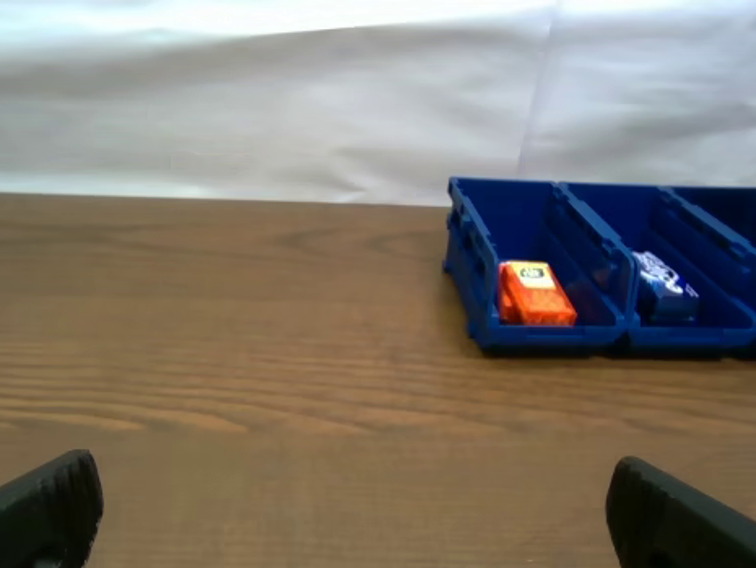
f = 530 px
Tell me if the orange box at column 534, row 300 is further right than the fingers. yes
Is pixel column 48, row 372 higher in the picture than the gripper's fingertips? yes
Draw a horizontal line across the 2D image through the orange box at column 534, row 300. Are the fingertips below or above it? below
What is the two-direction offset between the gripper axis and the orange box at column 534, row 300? right: 11.8 cm; down: 9.7 cm
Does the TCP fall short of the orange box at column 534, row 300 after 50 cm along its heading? no
